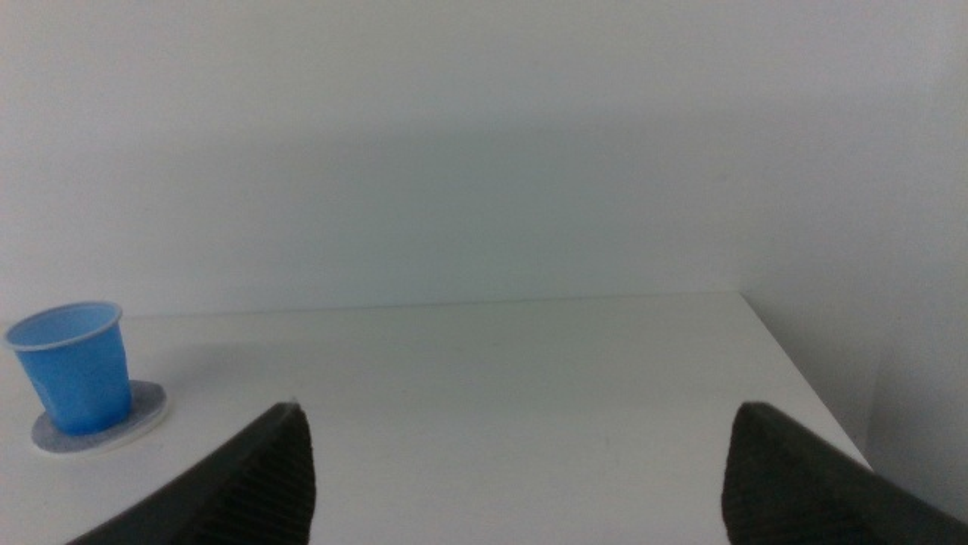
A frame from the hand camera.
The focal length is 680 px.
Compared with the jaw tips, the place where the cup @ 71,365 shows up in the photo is higher.
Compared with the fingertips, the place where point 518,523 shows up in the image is lower.
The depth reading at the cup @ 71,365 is 460 mm.
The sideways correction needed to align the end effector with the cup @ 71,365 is 282 mm left.
